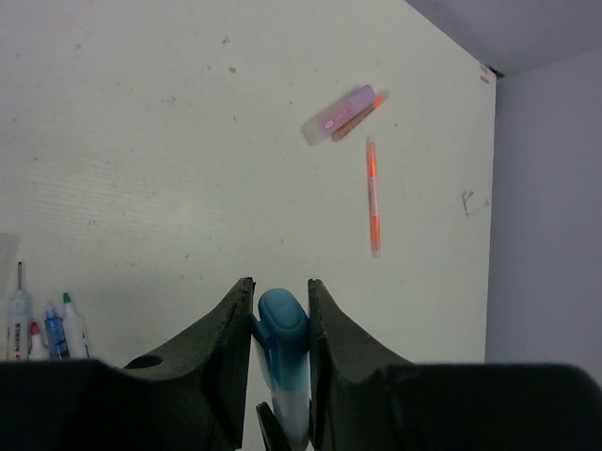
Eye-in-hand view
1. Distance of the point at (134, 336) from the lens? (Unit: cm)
Approx. 29.0 centimeters.
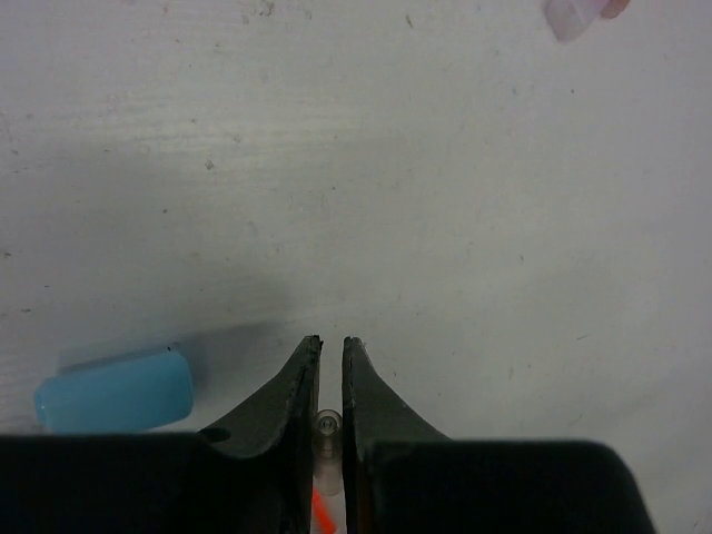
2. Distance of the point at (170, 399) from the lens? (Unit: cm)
Approx. 14.0 centimeters.
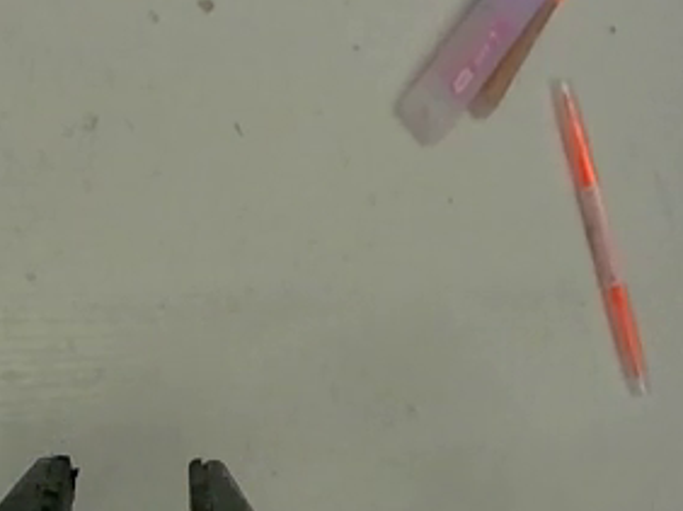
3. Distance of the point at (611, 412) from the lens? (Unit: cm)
Approx. 45.5 centimeters.
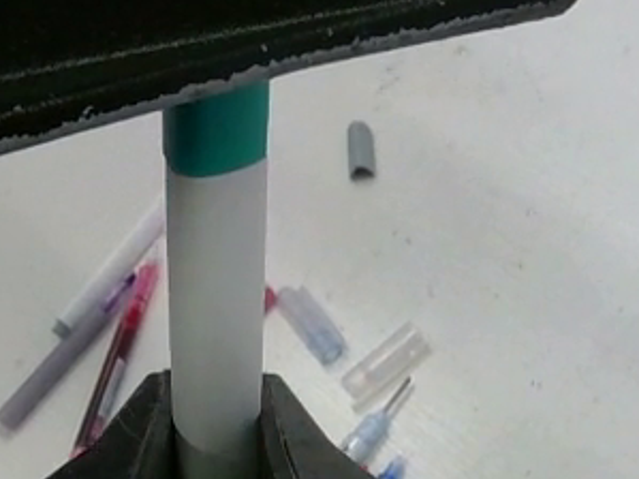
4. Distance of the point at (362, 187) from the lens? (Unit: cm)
Approx. 42.7 centimeters.
